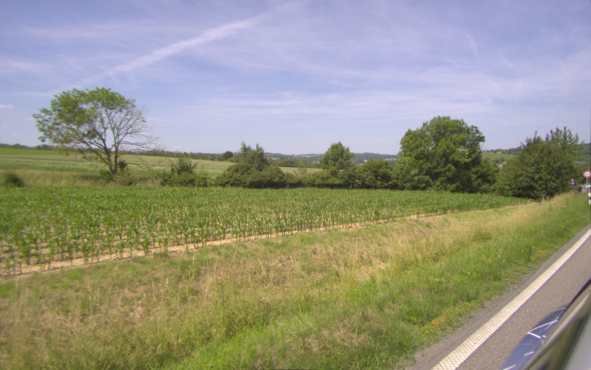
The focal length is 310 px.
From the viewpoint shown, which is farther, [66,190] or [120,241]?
[66,190]

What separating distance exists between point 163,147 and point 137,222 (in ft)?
106

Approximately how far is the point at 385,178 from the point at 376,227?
2931 centimetres

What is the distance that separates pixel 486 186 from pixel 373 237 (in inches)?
1654

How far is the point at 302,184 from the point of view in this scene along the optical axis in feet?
125

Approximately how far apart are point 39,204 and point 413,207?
810 inches

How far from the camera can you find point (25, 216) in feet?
39.3

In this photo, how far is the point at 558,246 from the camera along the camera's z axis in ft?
23.3

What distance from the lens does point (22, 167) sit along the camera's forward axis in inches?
1616

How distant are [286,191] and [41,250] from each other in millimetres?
21662

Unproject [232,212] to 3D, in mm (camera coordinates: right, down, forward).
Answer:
(-2829, 1428, 14698)

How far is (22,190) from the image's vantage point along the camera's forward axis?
21.6 metres

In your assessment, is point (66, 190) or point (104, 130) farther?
point (104, 130)

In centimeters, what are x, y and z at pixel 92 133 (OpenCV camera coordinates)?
(-2165, -507, 3324)

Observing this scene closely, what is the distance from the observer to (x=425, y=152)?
46.0m

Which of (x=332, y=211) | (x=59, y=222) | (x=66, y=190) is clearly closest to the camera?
(x=59, y=222)

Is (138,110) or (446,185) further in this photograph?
(446,185)

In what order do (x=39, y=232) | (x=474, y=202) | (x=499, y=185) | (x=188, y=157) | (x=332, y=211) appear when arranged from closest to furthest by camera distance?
1. (x=39, y=232)
2. (x=332, y=211)
3. (x=474, y=202)
4. (x=188, y=157)
5. (x=499, y=185)

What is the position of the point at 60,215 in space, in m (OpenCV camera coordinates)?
(-9.58, 1.36, 12.65)

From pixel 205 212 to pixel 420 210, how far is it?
13.8 meters

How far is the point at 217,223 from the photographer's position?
11.6 metres

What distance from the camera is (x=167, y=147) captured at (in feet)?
133

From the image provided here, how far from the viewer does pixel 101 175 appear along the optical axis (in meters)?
37.8
